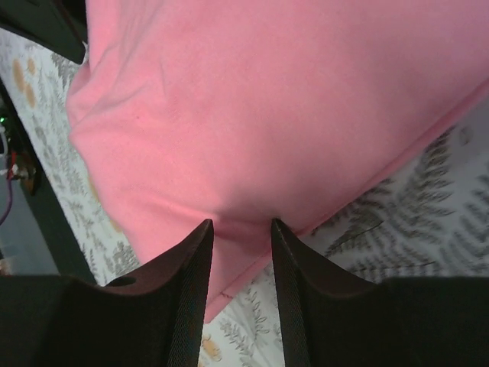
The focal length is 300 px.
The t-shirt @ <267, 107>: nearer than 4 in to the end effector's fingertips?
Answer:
Yes.
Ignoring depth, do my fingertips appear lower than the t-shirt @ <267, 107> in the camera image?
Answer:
Yes.
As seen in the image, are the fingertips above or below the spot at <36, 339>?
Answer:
Above.
